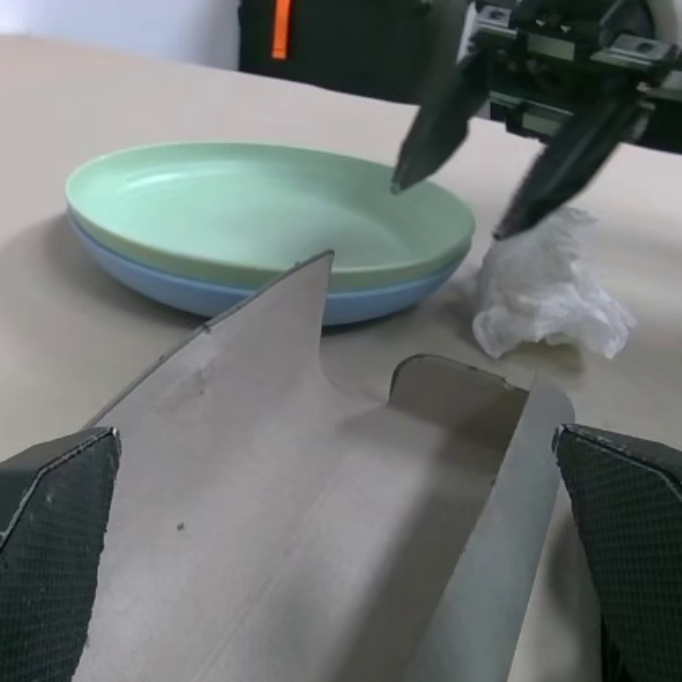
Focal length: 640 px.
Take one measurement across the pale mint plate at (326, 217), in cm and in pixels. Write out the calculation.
Actual size ≈ 17.8 cm
Opposite edges: (71, 209), (473, 223)
Apparent size = √((473 - 71)² + (223 - 209)²) = 402 px
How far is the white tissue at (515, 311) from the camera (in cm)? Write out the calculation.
Actual size ≈ 4.9 cm
Opposite edges: (473, 329), (592, 280)
Apparent size = √((592 - 473)² + (329 - 280)²) = 129 px
Distance = focal length · actual size / apparent size = 640 · 4.9 / 129 = 24.3 cm
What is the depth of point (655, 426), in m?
0.24
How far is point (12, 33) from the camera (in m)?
0.85
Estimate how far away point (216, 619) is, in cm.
15.5
